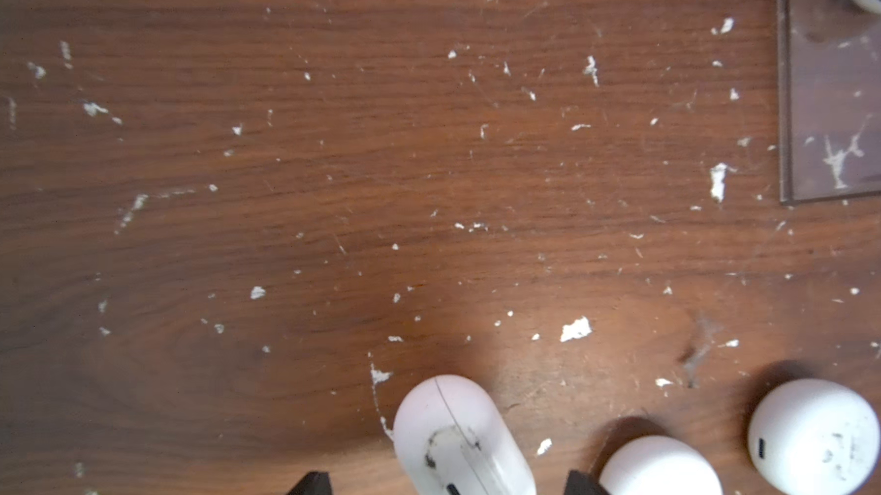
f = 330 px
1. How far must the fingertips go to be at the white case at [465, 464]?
1.4 cm
